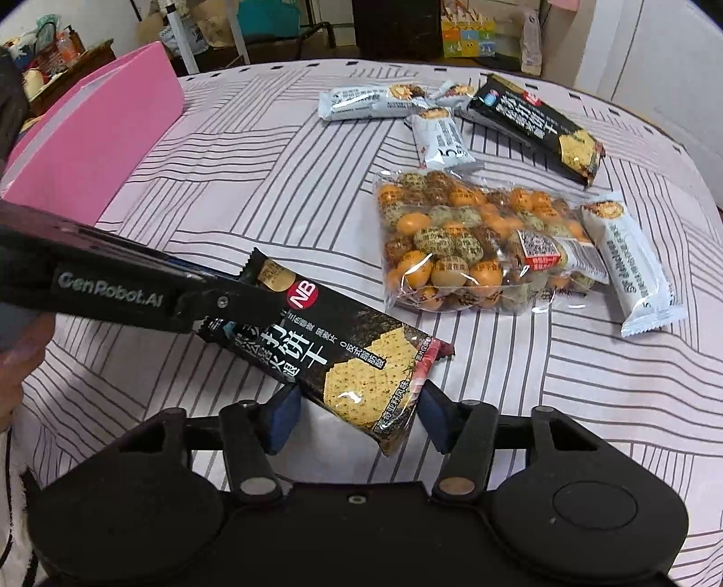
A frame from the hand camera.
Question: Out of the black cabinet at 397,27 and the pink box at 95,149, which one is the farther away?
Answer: The black cabinet

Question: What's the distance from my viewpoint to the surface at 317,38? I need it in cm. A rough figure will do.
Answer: 130 cm

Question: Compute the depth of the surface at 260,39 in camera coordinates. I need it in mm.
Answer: 1085 mm

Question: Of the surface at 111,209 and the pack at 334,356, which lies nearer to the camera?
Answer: The pack at 334,356

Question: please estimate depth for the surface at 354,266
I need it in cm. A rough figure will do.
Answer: 19 cm

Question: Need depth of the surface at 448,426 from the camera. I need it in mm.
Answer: 94 mm

